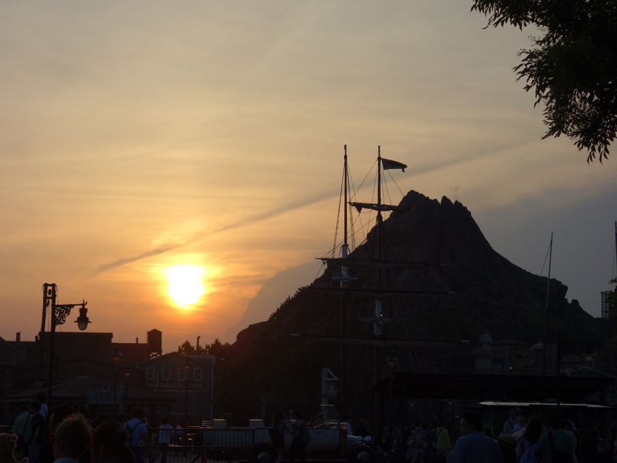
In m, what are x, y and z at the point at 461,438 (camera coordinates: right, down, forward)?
(1.82, 2.46, 9.70)

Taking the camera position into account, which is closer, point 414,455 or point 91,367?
point 414,455

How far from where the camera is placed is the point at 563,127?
15829 millimetres

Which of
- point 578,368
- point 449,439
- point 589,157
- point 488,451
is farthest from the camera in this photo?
point 578,368

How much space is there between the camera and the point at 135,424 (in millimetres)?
18326

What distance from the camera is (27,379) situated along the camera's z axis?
7743 centimetres

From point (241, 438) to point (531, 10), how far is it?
16.7 metres

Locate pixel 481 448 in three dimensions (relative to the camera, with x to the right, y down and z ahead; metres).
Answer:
(2.02, 2.54, 9.55)

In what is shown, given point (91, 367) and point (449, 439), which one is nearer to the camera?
point (449, 439)

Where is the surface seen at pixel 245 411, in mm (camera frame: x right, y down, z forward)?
(-6147, 17475, 79094)

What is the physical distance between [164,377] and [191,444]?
4573cm

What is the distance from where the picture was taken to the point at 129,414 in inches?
2660

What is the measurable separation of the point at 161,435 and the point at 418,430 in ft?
28.7

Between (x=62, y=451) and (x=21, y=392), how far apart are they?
6582 cm

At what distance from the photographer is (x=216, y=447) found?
87.7 ft

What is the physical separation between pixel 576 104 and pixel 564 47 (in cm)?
143

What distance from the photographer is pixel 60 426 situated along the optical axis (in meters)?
6.62

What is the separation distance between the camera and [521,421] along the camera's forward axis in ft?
64.2

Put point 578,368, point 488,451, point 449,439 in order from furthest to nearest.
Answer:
1. point 578,368
2. point 449,439
3. point 488,451

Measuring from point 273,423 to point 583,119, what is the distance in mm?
12354

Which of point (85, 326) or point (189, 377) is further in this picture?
point (189, 377)

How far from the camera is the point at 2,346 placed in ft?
243

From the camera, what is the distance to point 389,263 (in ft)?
239
